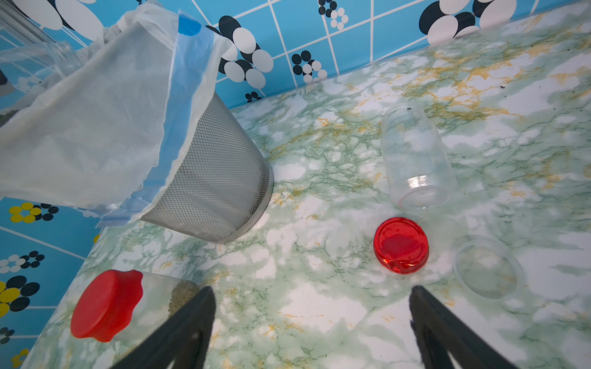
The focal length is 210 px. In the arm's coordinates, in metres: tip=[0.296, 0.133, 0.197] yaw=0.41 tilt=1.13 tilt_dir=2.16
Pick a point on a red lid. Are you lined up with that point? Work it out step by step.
Red lid: pixel (111, 296)
Where the gripper would land if lowered vertically: (367, 324)
Gap right in the image ~ -0.258 m
Gap up in the image ~ 0.022 m
Image right, in the arm's axes = (cos(yaw), sin(yaw)) = (cos(0.41), sin(0.41)) = (0.917, 0.399)
Image up, in the arm's axes = (-sin(yaw), cos(yaw)) = (-0.399, 0.917)
Move = gap right * image right + gap up * image up = -0.258 * (0.917, 0.399) + 0.022 * (-0.399, 0.917) = (-0.245, -0.083) m
Goal = tip + move = (0.296, 0.133) + (-0.245, -0.083) = (0.051, 0.050) m
Length of the move = sqrt((-0.245)**2 + (-0.083)**2) = 0.259 m
Lined up (within 0.02 m)? 0.259 >= 0.02, so no
